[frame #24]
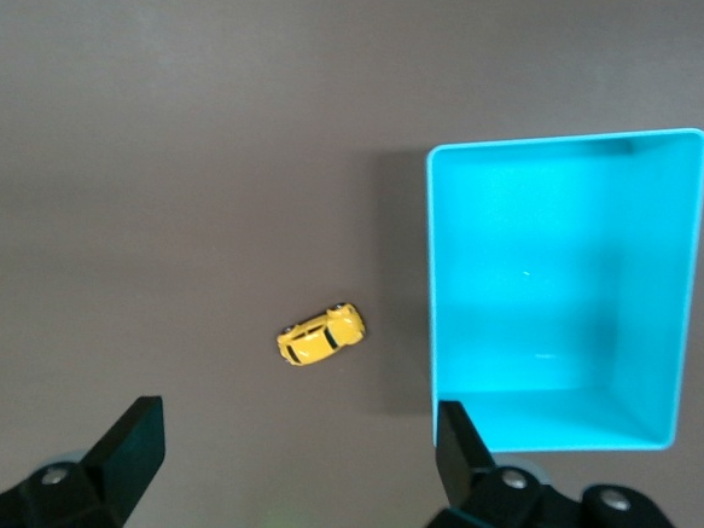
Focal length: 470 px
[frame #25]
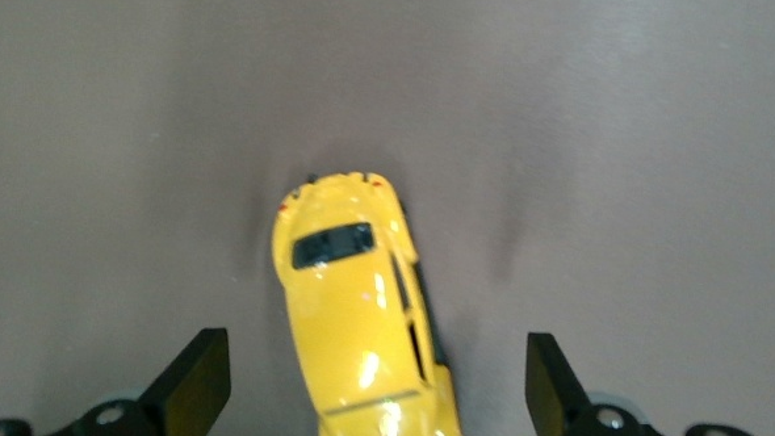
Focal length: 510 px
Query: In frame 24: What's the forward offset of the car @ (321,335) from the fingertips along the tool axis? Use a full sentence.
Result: For the fingertips to be even with the car @ (321,335), the arm must advance 14.5 inches.
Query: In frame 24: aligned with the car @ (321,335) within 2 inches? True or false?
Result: false
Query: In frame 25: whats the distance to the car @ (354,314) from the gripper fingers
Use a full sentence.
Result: The car @ (354,314) lies roughly 0.6 inches from the fingertips.
